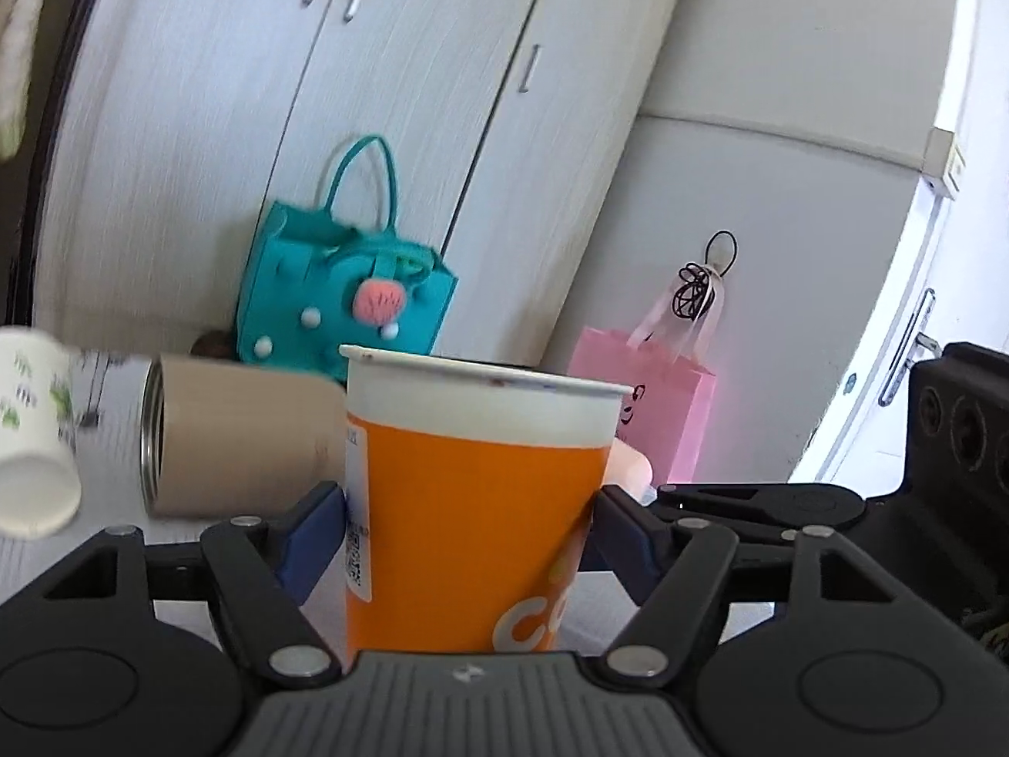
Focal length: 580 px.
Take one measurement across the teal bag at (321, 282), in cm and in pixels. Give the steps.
Physical span ≈ 26.9 cm
Edge pixels: (236, 325), (405, 240)
Apparent span = √((405 − 236)² + (325 − 240)²) = 189 px
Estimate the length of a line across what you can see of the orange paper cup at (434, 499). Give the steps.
Physical span ≈ 6.0 cm
Edge pixels: (347, 501), (593, 496)
Apparent span = √((593 − 347)² + (501 − 496)²) = 246 px
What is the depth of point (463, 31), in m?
0.871
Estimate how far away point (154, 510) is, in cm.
23.4
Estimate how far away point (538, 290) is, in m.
1.218
